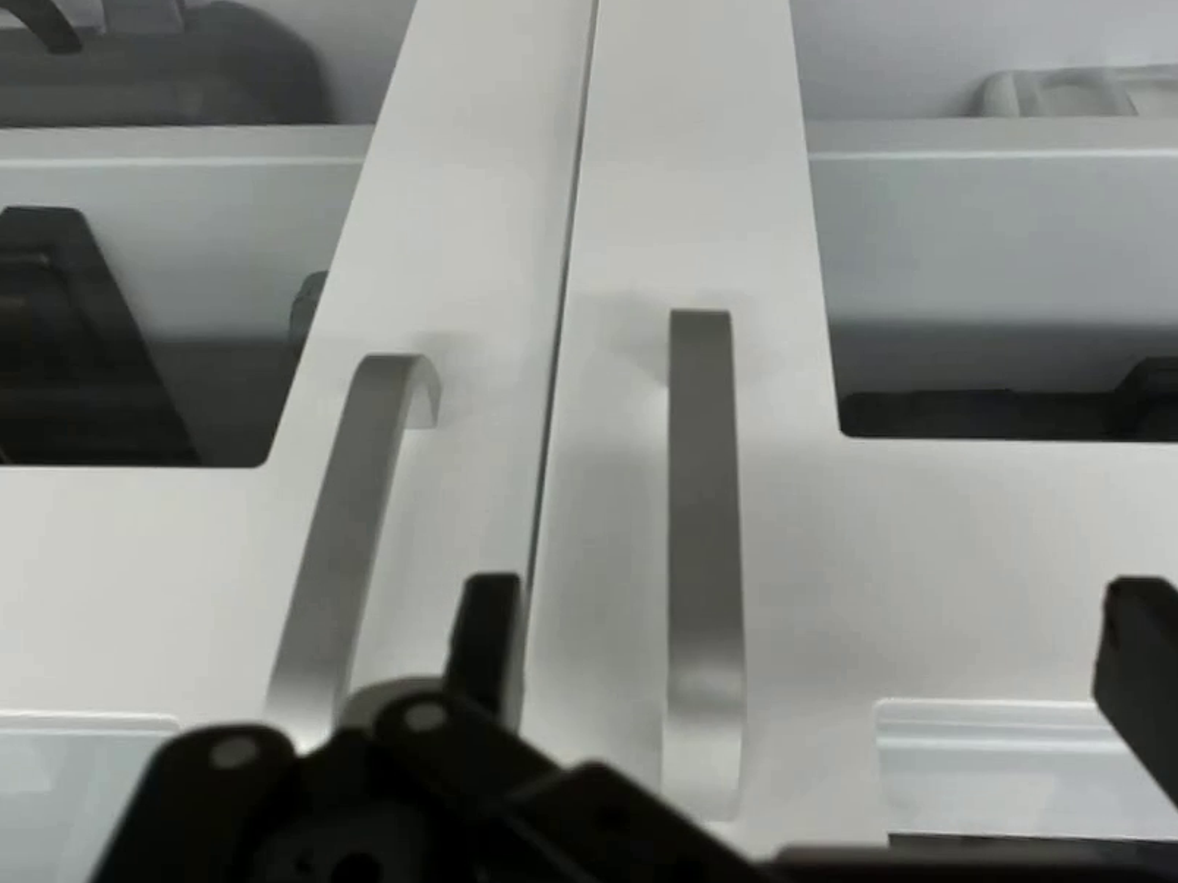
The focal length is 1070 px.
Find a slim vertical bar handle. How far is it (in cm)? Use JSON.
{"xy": [701, 751], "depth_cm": 17.3}
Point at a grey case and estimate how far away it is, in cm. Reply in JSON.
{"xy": [199, 66], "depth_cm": 54.5}
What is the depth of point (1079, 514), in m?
0.226
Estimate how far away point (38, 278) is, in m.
0.436
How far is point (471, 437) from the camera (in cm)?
25.1
